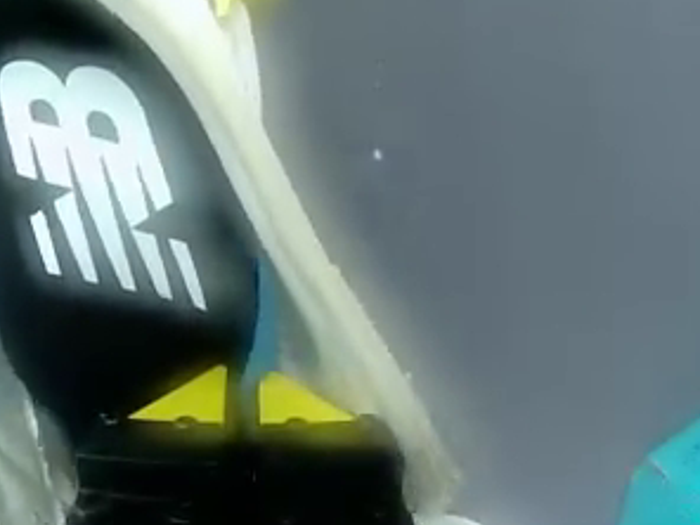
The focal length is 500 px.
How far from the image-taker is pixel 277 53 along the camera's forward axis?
0.15 metres

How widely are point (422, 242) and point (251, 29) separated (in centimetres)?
9.4

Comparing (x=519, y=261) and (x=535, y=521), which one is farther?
(x=535, y=521)

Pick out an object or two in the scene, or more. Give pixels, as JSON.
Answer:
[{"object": "black insole", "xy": [102, 185]}]

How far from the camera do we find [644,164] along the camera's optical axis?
7.55 inches

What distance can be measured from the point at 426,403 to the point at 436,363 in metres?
0.02

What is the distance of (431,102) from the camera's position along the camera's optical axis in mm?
167

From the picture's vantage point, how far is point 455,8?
0.16 m

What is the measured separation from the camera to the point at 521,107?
0.571ft

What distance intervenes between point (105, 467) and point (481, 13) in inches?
7.04

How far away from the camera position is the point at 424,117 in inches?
6.61

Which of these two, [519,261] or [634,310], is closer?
[519,261]

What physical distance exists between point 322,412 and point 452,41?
0.13 metres

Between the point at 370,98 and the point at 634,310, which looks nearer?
the point at 370,98

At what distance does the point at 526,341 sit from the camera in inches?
7.78

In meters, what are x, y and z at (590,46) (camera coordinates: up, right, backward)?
(0.082, 0.103, -0.175)

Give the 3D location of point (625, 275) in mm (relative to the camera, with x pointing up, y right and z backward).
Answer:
(-10, 126, -202)

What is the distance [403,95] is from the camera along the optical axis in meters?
0.17
